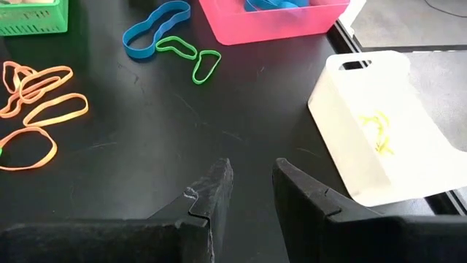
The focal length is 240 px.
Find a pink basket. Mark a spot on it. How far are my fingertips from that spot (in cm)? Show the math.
Where the fingertips would meet: pixel (255, 170), depth ≈ 10.9 cm
Pink basket: pixel (241, 26), depth ≈ 38.0 cm
Ahead = object depth - fingertip depth = 38.0 - 10.9 = 27.1 cm
Right of the fingertips ≈ 0.4 cm
Down from the fingertips ≈ -18.4 cm
Distance = √(ahead² + right² + down²) = √(27.1² + 0.4² + (-18.4)²) = 32.8 cm
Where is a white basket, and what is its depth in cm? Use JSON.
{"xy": [387, 178], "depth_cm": 24.3}
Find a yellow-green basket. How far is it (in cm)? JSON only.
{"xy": [26, 18], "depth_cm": 33.7}
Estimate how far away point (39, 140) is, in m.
0.284
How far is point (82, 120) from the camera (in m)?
0.305
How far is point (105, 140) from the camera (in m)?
0.296
